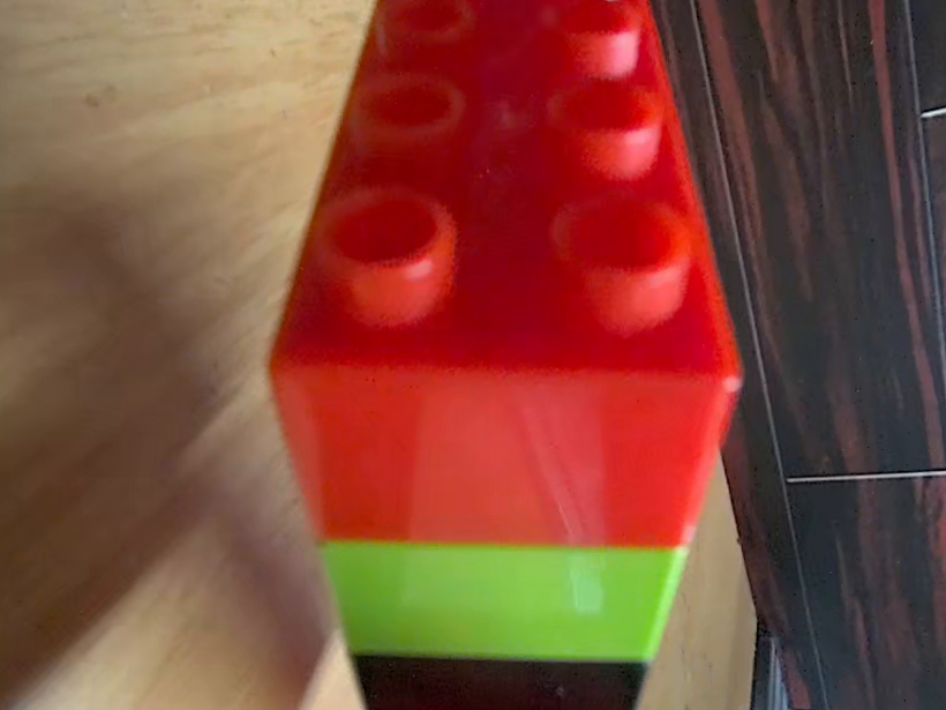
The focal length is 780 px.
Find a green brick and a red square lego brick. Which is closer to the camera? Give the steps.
Green brick: at (425, 600), depth ≈ 7.5 cm
Red square lego brick: at (502, 365), depth ≈ 5.5 cm
Comparison: 5.5 < 7.5
Closer: red square lego brick
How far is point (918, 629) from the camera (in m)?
0.588
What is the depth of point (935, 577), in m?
0.565
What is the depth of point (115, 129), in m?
0.122
